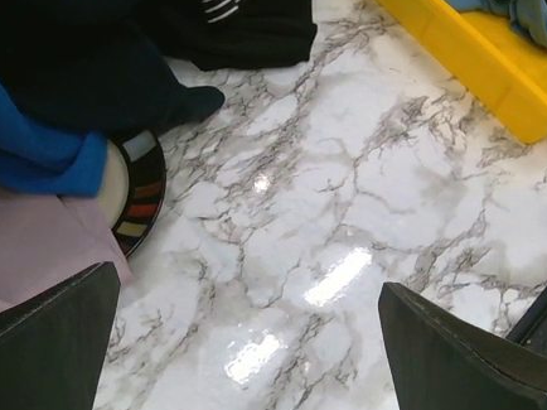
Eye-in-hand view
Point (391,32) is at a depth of 59.7 centimetres.
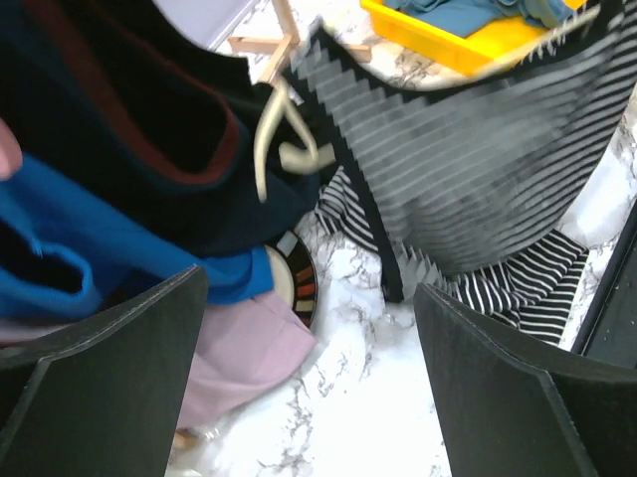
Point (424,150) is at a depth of 29.4 centimetres.
